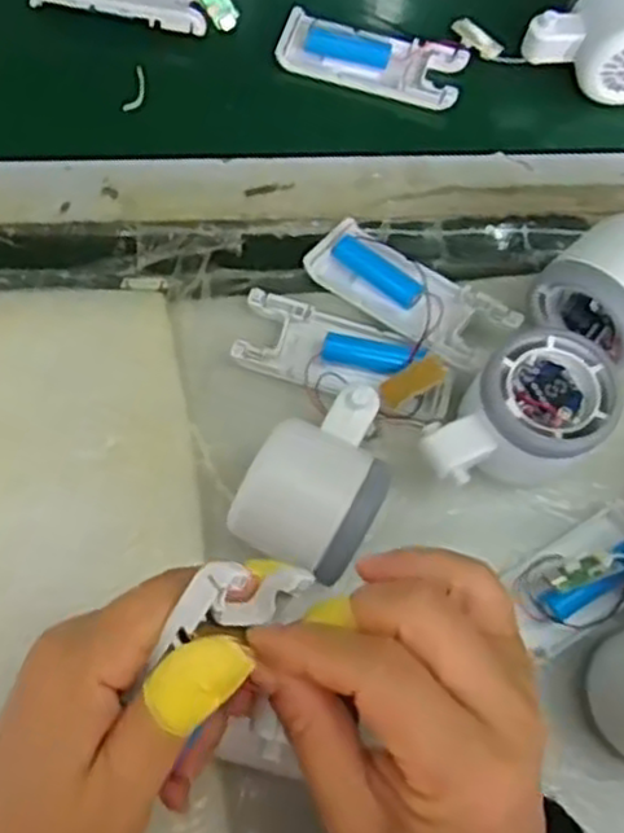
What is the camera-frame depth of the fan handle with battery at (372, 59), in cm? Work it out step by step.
Edges: (276, 42), (458, 87)
Actual size parallel to the image plane ~ 10.8 cm
Apparent size = sqrt((458 - 276)**2 + (87 - 42)**2) = 187 px
Focal length ~ 860 px
Distance from the camera = focal length * actual size / apparent size = 860 * 10.8 / 187 = 49.7 cm
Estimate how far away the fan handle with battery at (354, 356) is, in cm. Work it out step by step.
Edges: (238, 340), (447, 414)
Actual size parallel to the image plane ~ 10.7 cm
Apparent size = sqrt((447 - 238)**2 + (414 - 340)**2) = 222 px
Distance from the camera = focal length * actual size / apparent size = 860 * 10.7 / 222 = 41.5 cm
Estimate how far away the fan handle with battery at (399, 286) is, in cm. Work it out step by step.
Edges: (306, 254), (486, 354)
Actual size parallel to the image plane ~ 10.3 cm
Apparent size = sqrt((486 - 306)**2 + (354 - 254)**2) = 206 px
Distance from the camera = focal length * actual size / apparent size = 860 * 10.3 / 206 = 43.0 cm
